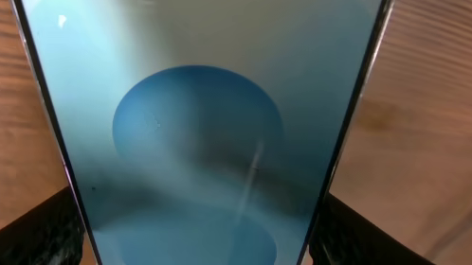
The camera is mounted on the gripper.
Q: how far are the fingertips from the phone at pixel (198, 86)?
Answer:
4.6 centimetres
